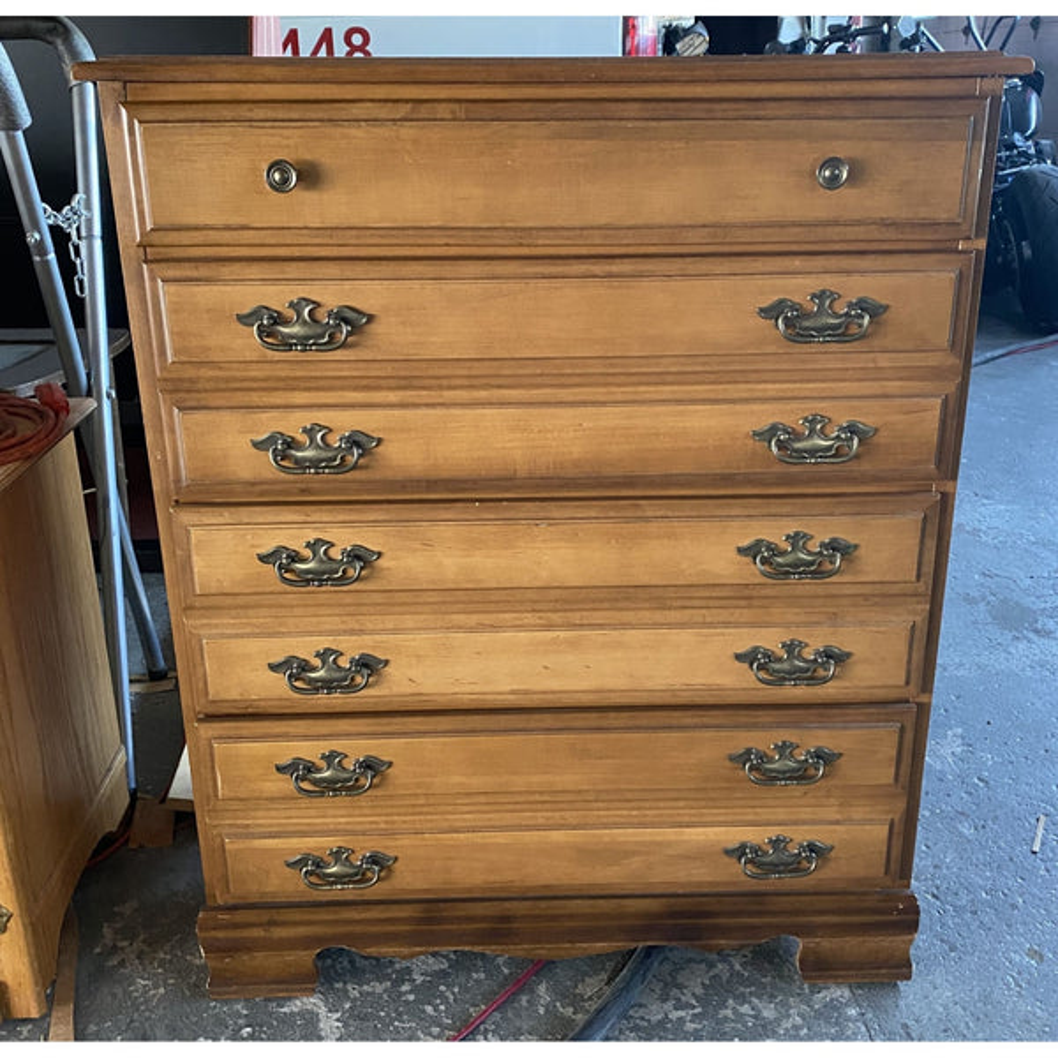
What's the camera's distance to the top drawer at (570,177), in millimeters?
Approx. 1655 mm
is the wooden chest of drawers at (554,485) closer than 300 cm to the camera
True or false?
True
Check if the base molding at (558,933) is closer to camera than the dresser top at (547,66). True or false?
False
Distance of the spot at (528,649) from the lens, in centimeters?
Approx. 183.3 cm
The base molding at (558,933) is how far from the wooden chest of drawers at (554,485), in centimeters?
Approx. 54.7 cm
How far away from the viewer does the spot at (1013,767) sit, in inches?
Approx. 95.8 in
